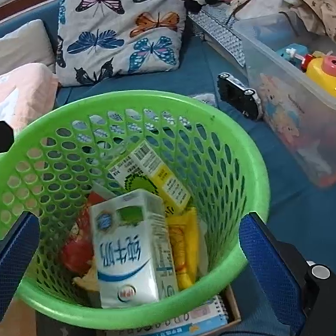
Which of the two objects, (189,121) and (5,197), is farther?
(189,121)

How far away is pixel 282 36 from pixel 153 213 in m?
0.660

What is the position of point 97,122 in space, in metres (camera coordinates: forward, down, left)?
(0.335, -0.058, 0.090)

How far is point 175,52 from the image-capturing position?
1040mm

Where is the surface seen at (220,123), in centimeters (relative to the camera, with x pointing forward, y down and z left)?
(28.6, -4.7, -5.7)

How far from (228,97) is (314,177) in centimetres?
36.4

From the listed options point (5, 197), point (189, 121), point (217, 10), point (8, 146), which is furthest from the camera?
point (217, 10)

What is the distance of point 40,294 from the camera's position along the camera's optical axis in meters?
0.157

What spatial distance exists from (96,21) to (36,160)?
3.158ft

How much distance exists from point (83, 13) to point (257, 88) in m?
0.827

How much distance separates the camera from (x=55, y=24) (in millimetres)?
1077

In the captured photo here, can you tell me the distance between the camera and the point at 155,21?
3.441ft

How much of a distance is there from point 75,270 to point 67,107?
204mm

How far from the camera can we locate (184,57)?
1.083 m

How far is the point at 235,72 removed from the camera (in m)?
0.916

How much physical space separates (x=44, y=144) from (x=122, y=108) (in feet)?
0.351

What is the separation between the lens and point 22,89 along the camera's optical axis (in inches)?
18.24

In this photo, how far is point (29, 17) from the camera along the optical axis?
3.456 ft

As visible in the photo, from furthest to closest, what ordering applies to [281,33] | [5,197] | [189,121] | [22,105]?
[281,33] → [22,105] → [189,121] → [5,197]

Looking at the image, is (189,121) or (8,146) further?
(189,121)

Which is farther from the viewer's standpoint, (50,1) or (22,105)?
(50,1)

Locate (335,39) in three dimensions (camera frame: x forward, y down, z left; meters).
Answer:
(0.548, -0.317, -0.452)

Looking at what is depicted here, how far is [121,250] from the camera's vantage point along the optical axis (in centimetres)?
24.0
